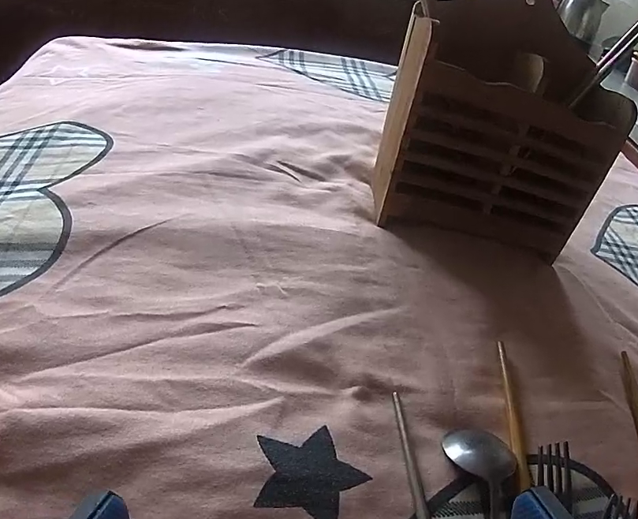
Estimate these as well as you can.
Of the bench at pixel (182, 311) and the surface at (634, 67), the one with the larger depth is the surface at (634, 67).
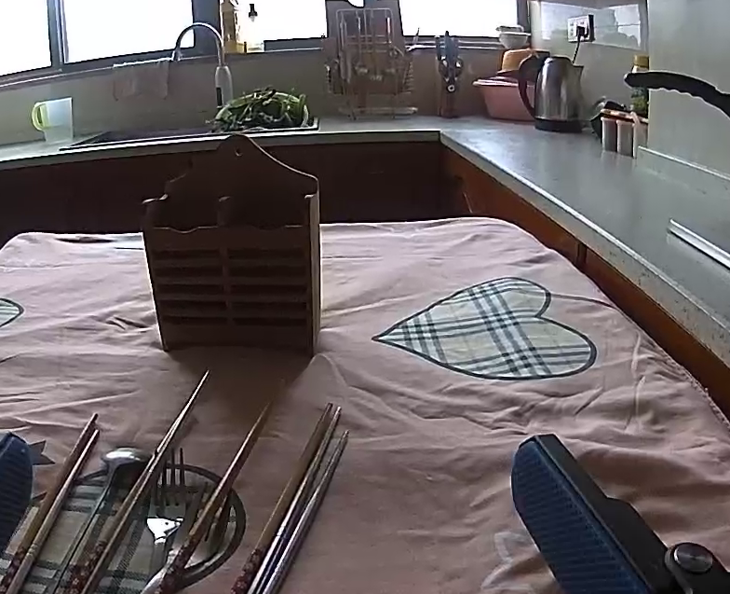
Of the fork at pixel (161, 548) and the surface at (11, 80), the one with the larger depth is the surface at (11, 80).
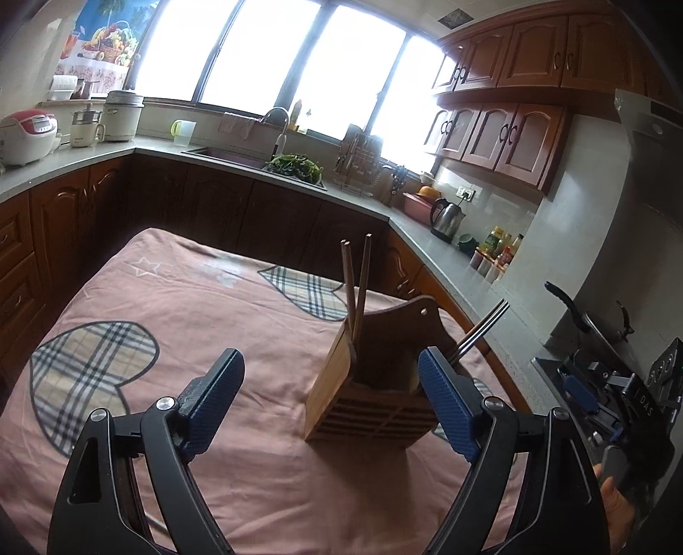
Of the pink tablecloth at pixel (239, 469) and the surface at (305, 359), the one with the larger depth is the surface at (305, 359).
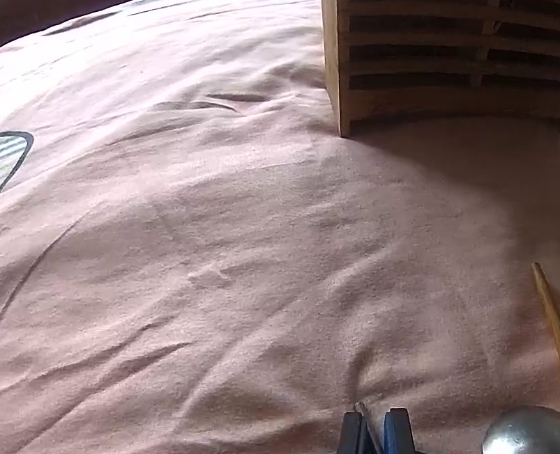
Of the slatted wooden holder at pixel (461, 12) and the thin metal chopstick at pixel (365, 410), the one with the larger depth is the slatted wooden holder.
